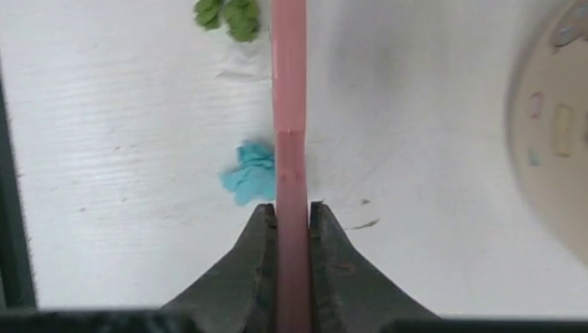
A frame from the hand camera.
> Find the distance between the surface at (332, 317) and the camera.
about 7.7 cm
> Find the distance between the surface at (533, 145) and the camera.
about 30.0 cm
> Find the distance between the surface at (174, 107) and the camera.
about 34.8 cm
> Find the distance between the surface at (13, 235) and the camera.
about 37.1 cm
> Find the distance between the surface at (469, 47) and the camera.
about 33.7 cm
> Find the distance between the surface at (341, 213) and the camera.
about 36.1 cm
